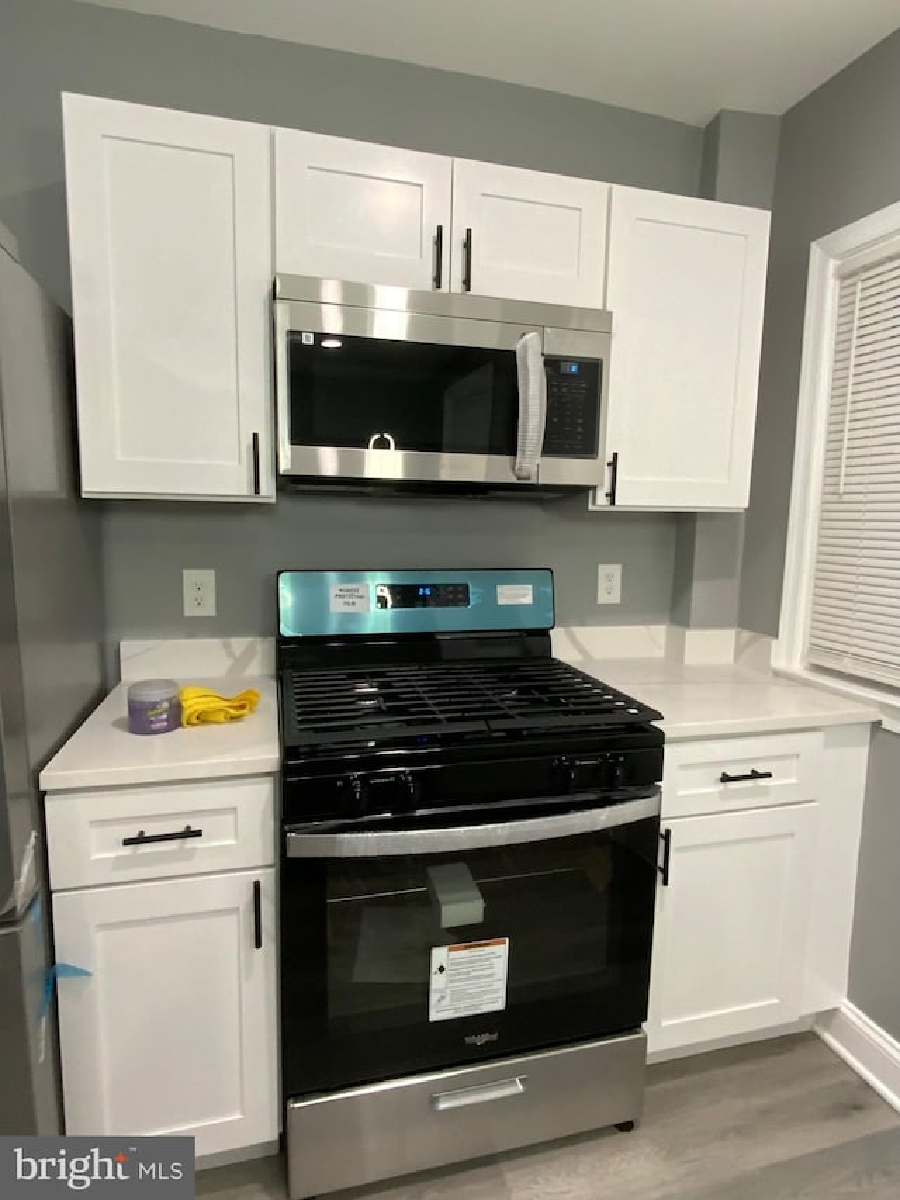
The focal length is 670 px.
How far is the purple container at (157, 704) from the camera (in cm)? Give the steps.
Edge pixels: (153, 680), (153, 735)
Actual size ≈ 11.3 cm
Apparent size = 735 − 680 = 55 px
Distance = focal length × actual size ÷ apparent size = 670 × 11.3 ÷ 55 = 137.7 cm
